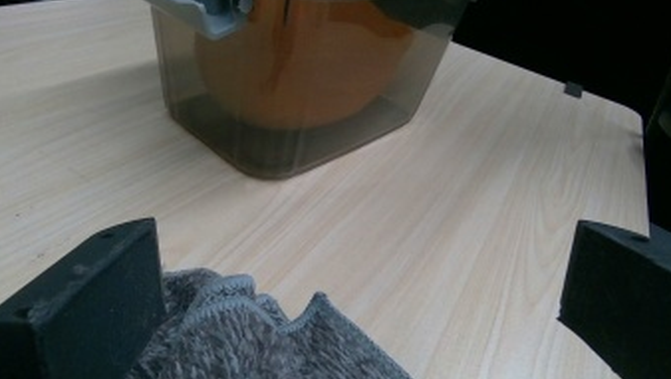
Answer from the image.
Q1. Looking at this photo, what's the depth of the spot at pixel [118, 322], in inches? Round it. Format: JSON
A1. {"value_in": 3}

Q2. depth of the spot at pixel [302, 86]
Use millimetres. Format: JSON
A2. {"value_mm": 248}

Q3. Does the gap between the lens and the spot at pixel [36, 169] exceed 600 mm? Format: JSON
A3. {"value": false}

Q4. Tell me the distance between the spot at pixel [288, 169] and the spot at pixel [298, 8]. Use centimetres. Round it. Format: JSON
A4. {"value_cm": 10}

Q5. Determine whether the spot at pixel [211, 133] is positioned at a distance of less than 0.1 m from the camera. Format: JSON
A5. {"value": false}

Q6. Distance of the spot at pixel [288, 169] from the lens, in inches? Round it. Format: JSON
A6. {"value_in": 11}

